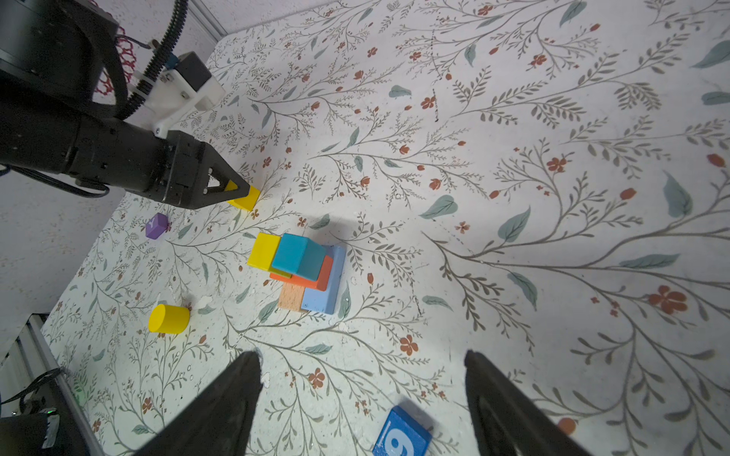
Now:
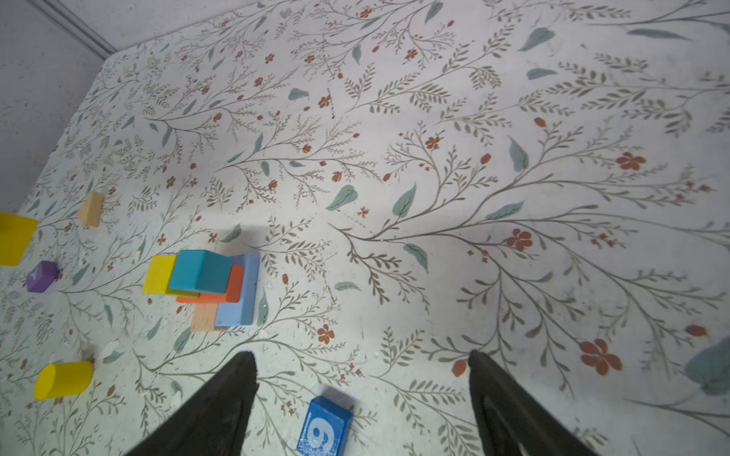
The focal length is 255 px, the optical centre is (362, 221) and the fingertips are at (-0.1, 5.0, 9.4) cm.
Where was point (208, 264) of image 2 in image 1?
[308, 251]
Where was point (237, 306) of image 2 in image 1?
[323, 295]
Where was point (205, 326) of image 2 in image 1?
[291, 306]
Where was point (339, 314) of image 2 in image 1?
[425, 329]
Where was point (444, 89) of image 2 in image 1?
[578, 104]
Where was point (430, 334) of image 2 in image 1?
[532, 378]
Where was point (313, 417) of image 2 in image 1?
[392, 427]
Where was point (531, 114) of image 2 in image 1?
[703, 148]
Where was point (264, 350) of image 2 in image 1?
[343, 342]
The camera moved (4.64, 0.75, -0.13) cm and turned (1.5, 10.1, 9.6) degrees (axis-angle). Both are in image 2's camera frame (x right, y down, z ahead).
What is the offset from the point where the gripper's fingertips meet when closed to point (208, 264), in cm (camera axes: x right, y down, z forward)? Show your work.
In image 1: (308, 251)
Lens distortion: small
Without the rotation = (308, 251) rotated by (-1.5, -10.1, -9.6) degrees = (265, 273)
Disparity in x = 265 − 208 = 57 px
Pixels from centre = 265 − 362 = -97 px
Depth = (focal length × move right − pixels from centre × move ahead) / disparity = (255 × 4.64 − (-97) × (-0.13)) / 57 = (1183.2 − 12.61) / 57 = 1170.59 / 57 = 20.5 cm
Right of the camera ≈ -12.4 cm
Down from the camera ≈ 3.2 cm
Offset = (right, down, depth) − fingertips = (-12.4, 3.2, 20.5) − (-0.1, 5.0, 9.4) = (-12.3, -1.8, 11.1) cm
Is that point where the fingertips would close? no
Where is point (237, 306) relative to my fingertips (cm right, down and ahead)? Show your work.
In image 1: (323, 295)
Lens distortion: small
Without the rotation = (323, 295) rotated by (-1.5, -10.1, -9.6) degrees = (289, 315)
Disparity in x = 289 − 237 = 52 px
Pixels from centre = 289 − 362 = -73 px
Depth = (focal length × move right − pixels from centre × move ahead) / disparity = (255 × 4.64 − (-73) × (-0.13)) / 52 = (1183.2 − 9.49) / 52 = 1173.71 / 52 = 22.6 cm
Right of the camera ≈ -11.1 cm
Down from the camera ≈ 7.0 cm
Offset = (right, down, depth) − fingertips = (-11.1, 7.0, 22.6) − (-0.1, 5.0, 9.4) = (-11.0, 2.0, 13.2) cm
Is that point where the fingertips would close? no
